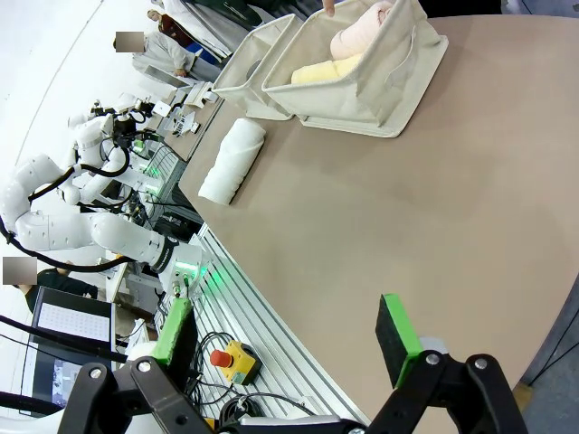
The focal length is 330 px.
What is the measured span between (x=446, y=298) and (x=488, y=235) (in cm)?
8.1

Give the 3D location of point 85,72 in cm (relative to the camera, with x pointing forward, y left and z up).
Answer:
(334.4, 267.3, 197.1)

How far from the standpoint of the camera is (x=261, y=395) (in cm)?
64.5

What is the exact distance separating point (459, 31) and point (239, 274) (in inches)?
31.34

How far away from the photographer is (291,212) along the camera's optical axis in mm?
578

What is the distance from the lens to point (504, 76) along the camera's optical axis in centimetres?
34.1

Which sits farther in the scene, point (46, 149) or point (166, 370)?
point (46, 149)

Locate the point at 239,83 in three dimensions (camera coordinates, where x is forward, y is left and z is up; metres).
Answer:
(0.870, 0.147, 0.402)

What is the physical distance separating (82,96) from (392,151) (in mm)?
4394

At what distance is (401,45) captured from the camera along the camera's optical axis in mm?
393

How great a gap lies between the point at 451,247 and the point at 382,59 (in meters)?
0.257

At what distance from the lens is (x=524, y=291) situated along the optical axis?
25.3cm

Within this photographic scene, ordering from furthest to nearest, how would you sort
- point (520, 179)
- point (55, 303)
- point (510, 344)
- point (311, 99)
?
point (55, 303), point (311, 99), point (520, 179), point (510, 344)

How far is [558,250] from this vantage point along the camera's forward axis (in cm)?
23.8

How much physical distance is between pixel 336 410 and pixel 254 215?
40.8cm

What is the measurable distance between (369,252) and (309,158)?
25.1cm

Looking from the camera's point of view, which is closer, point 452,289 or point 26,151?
point 452,289

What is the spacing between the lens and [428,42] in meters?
0.421

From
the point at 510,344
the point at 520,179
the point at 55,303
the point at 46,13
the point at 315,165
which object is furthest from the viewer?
the point at 46,13

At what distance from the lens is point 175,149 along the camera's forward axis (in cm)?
236.8

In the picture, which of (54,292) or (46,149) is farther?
(46,149)

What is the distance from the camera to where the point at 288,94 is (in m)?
0.524

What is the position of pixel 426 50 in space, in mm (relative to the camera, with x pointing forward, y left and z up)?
(425, -210, 268)
